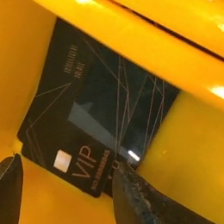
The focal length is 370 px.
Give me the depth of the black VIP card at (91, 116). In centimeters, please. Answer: Approximately 19.4 centimeters
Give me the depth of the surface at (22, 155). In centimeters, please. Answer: Approximately 21.5 centimeters
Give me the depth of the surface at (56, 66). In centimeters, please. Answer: Approximately 19.5 centimeters
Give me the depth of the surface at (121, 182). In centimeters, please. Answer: Approximately 12.8 centimeters
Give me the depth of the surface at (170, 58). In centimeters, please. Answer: Approximately 9.8 centimeters
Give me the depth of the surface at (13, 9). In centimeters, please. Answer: Approximately 15.2 centimeters
